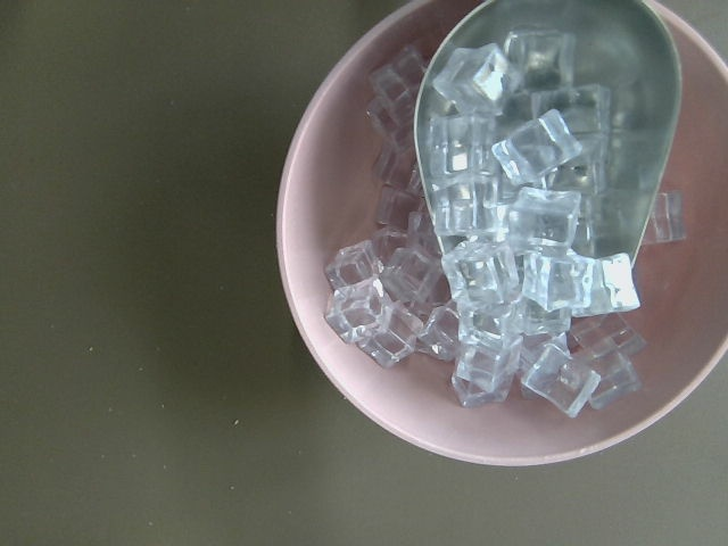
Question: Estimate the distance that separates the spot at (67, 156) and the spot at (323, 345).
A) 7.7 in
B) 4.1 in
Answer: A) 7.7 in

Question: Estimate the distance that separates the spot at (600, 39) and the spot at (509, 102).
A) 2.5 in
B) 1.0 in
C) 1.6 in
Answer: C) 1.6 in

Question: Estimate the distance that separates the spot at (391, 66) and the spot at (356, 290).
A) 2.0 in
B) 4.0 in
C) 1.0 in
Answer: B) 4.0 in

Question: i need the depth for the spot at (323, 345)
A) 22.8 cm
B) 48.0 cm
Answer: A) 22.8 cm

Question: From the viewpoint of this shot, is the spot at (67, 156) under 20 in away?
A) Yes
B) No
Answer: A) Yes

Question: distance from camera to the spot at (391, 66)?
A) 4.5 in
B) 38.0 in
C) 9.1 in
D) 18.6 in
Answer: C) 9.1 in

